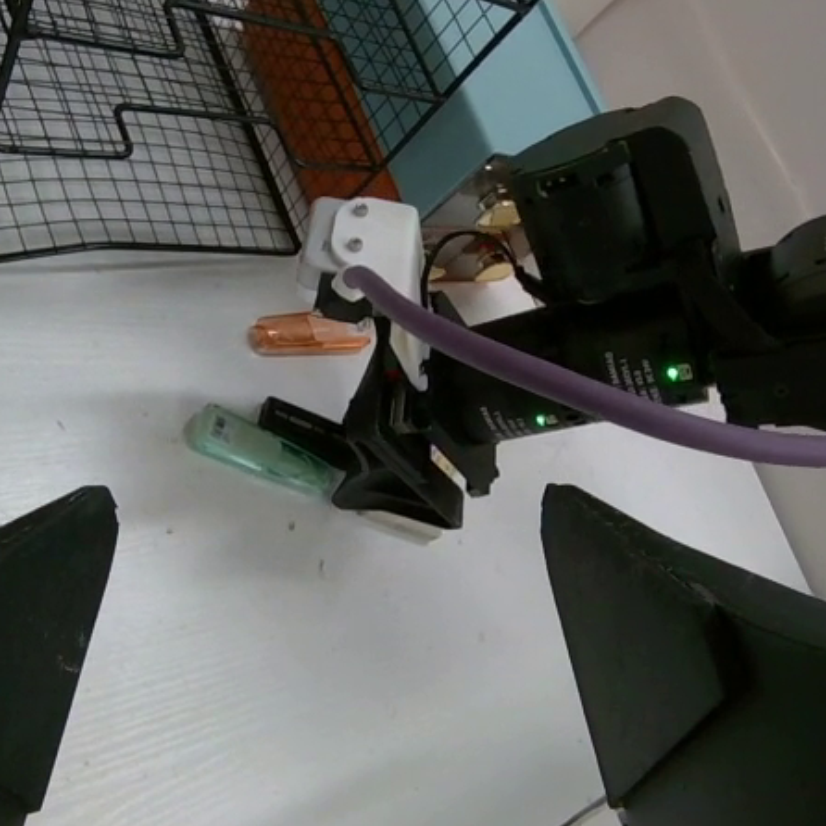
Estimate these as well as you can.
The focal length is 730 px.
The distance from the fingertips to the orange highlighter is 302mm.
